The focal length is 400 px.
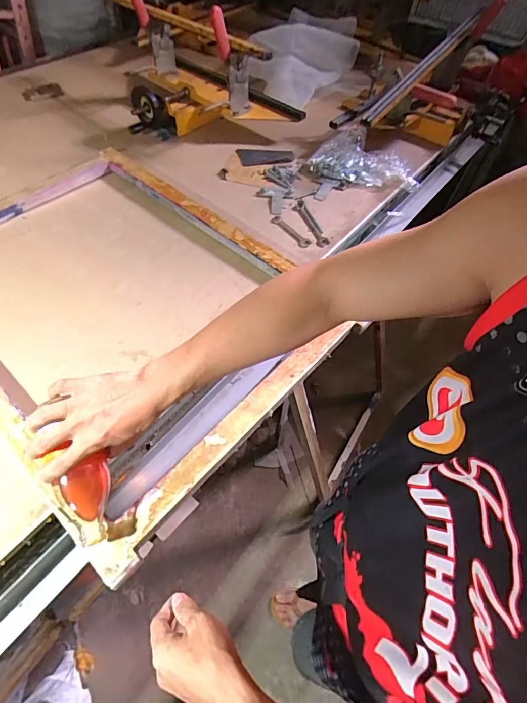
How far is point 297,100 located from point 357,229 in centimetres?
58.3

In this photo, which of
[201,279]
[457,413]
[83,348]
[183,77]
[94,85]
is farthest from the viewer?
[94,85]

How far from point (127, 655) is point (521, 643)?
1.26 metres

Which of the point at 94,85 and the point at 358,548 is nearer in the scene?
the point at 358,548

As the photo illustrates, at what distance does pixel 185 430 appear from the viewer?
624mm

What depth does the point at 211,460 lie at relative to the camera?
536mm

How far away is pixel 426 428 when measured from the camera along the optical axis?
35.9 cm

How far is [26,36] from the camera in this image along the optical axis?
3.954 feet

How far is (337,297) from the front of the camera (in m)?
0.40

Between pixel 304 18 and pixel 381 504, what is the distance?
1.27m

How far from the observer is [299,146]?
3.253ft

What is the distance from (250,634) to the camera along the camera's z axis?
47.13 inches

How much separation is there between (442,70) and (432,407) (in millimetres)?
1128

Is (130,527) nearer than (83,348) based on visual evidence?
Yes

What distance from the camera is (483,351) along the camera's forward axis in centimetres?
29.5

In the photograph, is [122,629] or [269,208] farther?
[122,629]

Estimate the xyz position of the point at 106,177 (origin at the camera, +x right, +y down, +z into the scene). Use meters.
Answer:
(-0.359, -0.400, 0.880)

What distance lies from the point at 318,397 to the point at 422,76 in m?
1.07

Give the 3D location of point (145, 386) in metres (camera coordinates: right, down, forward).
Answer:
(-0.134, 0.038, 0.455)

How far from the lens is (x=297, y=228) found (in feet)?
2.71

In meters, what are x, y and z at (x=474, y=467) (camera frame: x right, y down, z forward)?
(0.153, 0.083, 0.294)

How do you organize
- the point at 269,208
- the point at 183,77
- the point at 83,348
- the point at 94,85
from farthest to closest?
the point at 94,85 > the point at 183,77 > the point at 269,208 > the point at 83,348

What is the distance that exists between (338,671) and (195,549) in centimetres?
83.3
